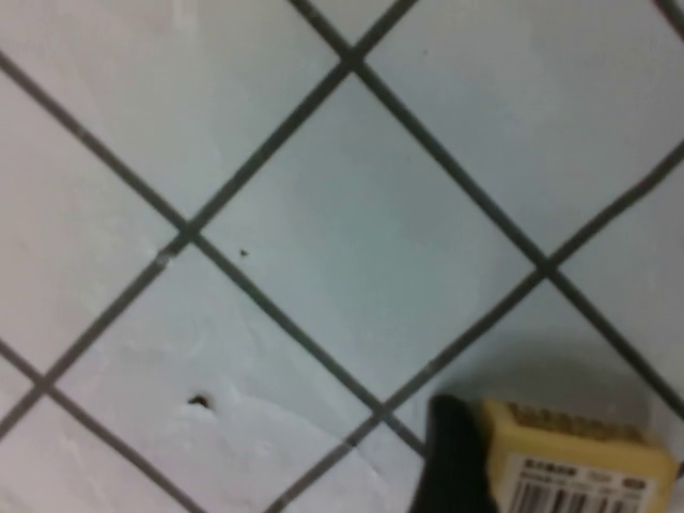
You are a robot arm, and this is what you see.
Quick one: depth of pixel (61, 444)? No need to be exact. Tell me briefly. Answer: About 136 millimeters.
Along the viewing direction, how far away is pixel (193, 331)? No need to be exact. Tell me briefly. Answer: About 129 millimeters.
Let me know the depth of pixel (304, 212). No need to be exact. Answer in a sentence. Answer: It's about 122 millimeters away.
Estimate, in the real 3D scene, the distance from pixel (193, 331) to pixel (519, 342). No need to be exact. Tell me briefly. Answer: Straight line: 65 millimeters.
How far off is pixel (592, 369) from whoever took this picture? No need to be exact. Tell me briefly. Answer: Around 130 millimeters.
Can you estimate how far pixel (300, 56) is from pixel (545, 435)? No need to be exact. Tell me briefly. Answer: approx 79 millimeters
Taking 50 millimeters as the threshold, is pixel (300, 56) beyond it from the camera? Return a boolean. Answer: True
